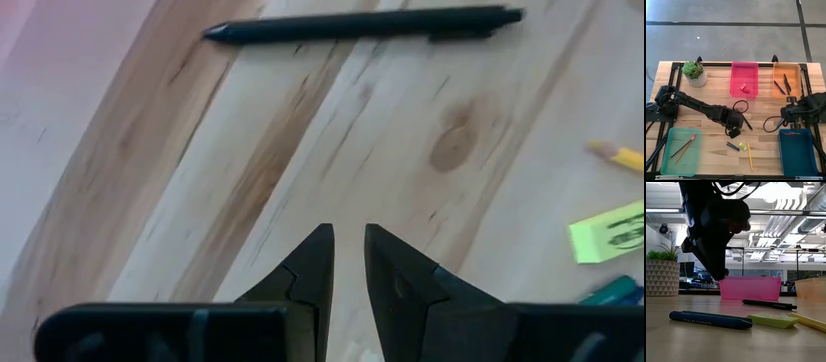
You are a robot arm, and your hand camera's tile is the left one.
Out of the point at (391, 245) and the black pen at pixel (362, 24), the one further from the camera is the black pen at pixel (362, 24).
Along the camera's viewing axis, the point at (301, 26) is 0.145 metres out.
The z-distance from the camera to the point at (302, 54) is 0.151 metres.
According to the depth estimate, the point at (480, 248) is 0.161 metres from the camera.
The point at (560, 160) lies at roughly 0.160 metres from the camera.
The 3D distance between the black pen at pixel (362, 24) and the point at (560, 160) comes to 0.117 metres.
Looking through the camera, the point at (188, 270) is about 0.156 metres away.
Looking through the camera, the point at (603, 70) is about 0.158 metres away.
